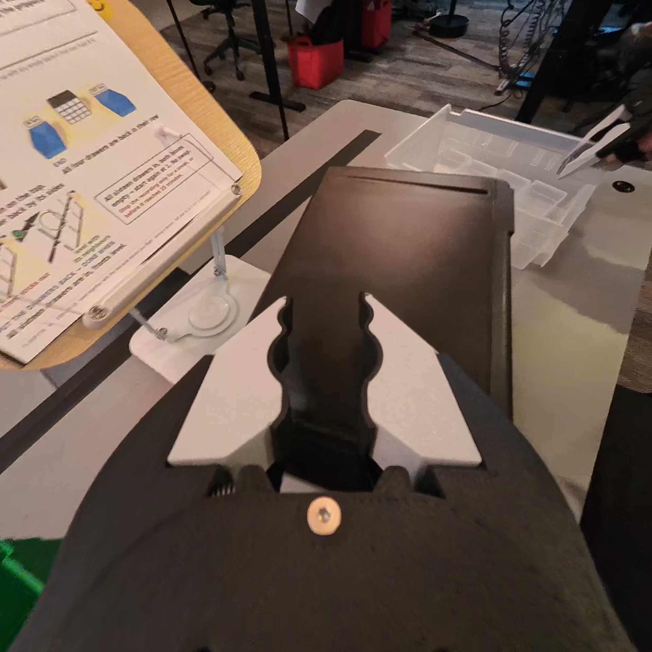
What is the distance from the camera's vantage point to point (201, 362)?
0.090 meters

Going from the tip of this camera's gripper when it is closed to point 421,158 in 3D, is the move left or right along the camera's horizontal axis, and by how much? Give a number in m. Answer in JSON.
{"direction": "right", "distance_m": 0.186}

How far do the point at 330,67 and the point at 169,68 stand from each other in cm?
277.3

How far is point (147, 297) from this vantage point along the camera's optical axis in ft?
1.546

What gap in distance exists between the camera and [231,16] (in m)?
2.340

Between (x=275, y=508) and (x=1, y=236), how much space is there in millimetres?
322

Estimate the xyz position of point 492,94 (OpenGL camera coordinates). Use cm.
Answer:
(128.4, 178.0, -210.4)

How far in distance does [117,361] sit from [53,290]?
21.7 cm

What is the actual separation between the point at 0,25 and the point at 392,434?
42.8 centimetres

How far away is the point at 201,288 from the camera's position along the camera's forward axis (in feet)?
1.525

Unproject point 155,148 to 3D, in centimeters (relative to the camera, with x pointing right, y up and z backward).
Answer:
(-17.7, 18.5, -28.5)

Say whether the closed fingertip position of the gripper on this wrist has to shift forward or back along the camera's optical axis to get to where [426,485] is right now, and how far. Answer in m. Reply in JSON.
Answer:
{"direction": "back", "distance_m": 0.090}

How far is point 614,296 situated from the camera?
40.6 cm

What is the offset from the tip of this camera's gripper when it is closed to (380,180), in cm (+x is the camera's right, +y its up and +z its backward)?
(4.8, 11.4, -9.3)

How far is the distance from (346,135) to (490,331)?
711 millimetres

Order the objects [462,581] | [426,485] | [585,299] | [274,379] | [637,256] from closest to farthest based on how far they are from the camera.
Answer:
1. [462,581]
2. [426,485]
3. [274,379]
4. [585,299]
5. [637,256]

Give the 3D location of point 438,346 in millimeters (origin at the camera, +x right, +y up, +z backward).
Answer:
(66, -12, -160)

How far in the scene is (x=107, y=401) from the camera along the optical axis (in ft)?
1.264

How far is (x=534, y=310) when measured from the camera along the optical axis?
40.6 cm

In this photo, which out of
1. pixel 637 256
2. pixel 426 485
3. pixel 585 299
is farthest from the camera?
pixel 637 256

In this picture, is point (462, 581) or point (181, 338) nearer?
point (462, 581)

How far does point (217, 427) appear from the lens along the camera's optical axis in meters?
0.069

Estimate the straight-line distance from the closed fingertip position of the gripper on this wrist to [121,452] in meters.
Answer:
0.110

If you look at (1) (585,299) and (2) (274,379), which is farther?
(1) (585,299)

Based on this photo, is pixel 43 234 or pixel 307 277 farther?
pixel 43 234

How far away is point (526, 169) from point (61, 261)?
0.693 meters

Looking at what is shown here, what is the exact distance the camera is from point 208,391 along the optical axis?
0.079 metres
